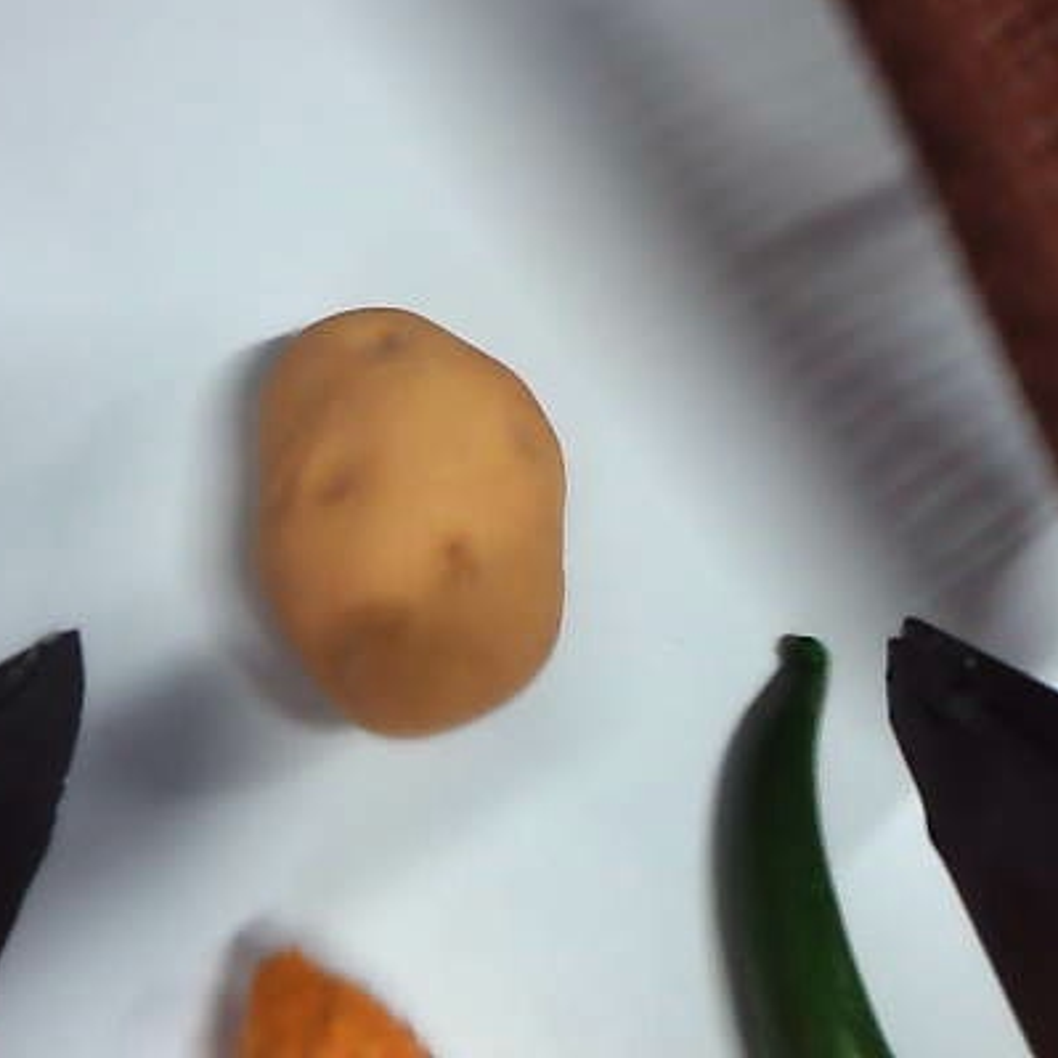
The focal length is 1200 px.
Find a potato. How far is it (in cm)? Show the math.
Position in the image: (409, 526)
Endpoints: (409, 314), (409, 733)
Size in the image = 733 - 314 = 419 px
True size: about 8.6 cm
Distance from the camera = focal length * true size / size in the image = 1200 * 8.6 / 419 = 24.6 cm
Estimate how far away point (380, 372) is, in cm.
24.1
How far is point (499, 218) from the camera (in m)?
0.332
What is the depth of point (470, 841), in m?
0.272
